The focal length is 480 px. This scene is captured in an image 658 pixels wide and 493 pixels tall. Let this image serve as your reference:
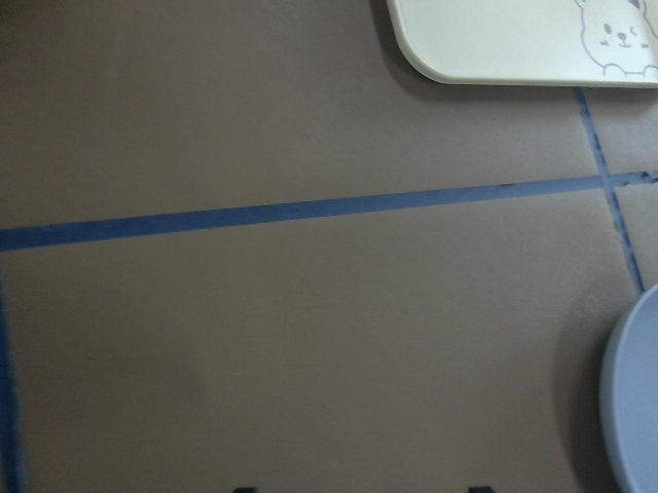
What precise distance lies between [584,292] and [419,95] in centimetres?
17.8

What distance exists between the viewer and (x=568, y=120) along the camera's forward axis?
36.5 centimetres

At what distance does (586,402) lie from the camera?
312 millimetres

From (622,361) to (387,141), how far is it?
0.215 m

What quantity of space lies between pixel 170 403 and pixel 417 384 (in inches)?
5.27

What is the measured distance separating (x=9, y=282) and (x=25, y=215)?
0.032 metres

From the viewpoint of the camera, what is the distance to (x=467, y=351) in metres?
0.288

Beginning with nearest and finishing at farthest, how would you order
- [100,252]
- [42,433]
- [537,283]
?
[42,433] < [100,252] < [537,283]

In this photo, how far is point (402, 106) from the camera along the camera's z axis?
310 millimetres

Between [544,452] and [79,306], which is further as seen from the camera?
[544,452]

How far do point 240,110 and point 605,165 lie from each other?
282 mm

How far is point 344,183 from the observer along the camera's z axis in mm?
284

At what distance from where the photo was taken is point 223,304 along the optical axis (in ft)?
0.798

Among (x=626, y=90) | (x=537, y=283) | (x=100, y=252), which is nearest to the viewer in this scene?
(x=100, y=252)

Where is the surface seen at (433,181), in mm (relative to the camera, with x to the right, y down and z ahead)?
(67, -44, 307)

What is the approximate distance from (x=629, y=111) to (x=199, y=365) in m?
0.390

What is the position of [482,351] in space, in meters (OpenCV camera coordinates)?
(0.094, 0.063, 0.292)

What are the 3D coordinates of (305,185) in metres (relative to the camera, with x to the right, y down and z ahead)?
(-0.014, -0.037, 0.274)

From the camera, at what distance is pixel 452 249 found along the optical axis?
30.1cm

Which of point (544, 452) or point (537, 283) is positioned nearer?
point (544, 452)

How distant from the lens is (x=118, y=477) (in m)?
0.211

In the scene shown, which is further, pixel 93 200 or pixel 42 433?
pixel 93 200

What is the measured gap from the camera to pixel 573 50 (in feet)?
1.233
